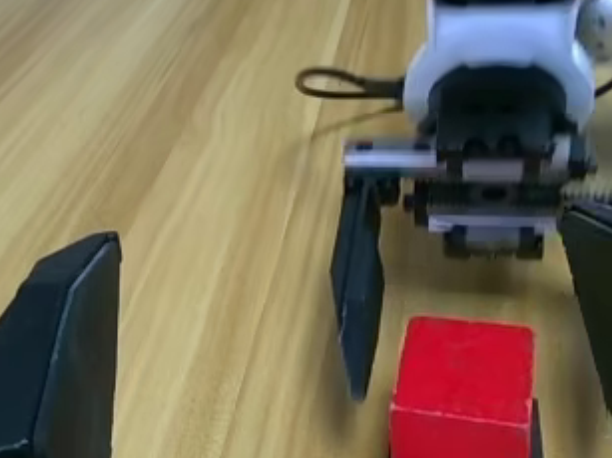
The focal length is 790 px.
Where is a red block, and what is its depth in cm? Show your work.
Location: (459, 427)
Opposite edges: (392, 405), (531, 417)
Size in pixels = sqrt((531 - 392)^2 + (417 - 405)^2) = 140 px
Actual size ≈ 3.9 cm
Distance from the camera = focal length * actual size / size in pixels = 790 * 3.9 / 140 = 22.0 cm
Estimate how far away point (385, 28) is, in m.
0.52
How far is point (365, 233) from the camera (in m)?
0.27
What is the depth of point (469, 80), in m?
0.27
